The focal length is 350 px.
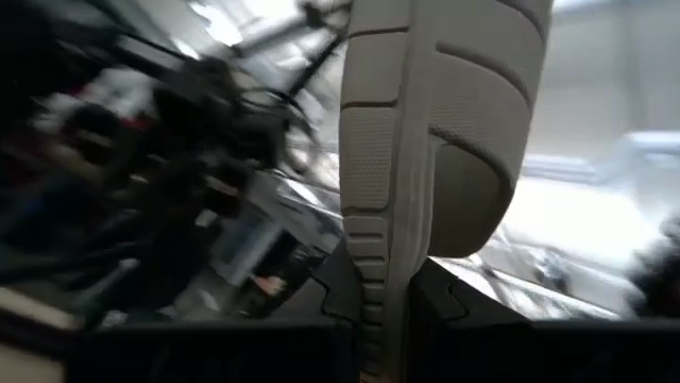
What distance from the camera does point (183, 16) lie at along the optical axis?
140.71 inches

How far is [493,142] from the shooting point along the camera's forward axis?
0.281 ft

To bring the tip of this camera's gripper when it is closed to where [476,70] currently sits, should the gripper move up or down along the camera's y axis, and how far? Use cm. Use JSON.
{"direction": "up", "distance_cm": 4.9}

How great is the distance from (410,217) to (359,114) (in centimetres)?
2.6

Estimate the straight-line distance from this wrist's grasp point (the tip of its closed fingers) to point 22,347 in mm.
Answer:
736

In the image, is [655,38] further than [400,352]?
Yes

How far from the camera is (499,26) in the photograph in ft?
0.27

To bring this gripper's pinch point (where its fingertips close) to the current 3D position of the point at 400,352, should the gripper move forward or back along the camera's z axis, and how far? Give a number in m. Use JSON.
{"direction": "back", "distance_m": 0.029}

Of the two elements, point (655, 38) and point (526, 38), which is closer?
point (526, 38)

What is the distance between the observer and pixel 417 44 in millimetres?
78

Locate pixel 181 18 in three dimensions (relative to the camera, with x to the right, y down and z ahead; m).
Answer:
(-1.689, -1.848, 3.575)

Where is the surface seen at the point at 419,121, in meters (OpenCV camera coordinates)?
(0.018, -0.017, 0.079)

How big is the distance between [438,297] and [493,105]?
49 millimetres

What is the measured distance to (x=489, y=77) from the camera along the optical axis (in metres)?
0.08

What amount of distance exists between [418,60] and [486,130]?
0.079ft

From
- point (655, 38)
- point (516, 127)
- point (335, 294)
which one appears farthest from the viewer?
point (655, 38)

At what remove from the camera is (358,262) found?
0.262 feet

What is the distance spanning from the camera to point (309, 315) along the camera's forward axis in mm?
60

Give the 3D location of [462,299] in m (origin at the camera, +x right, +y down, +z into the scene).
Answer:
(0.023, 0.020, 0.065)

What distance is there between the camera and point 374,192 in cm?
8.0

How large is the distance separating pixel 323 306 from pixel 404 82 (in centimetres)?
5.2

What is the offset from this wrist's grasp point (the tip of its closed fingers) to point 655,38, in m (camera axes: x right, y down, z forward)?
(1.411, -0.728, 1.440)

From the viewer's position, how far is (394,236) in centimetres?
7.9

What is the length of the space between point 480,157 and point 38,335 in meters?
0.79

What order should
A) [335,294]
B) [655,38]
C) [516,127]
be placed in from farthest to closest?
[655,38] > [516,127] > [335,294]

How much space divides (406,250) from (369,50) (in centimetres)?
4.7

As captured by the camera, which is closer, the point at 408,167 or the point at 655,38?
the point at 408,167
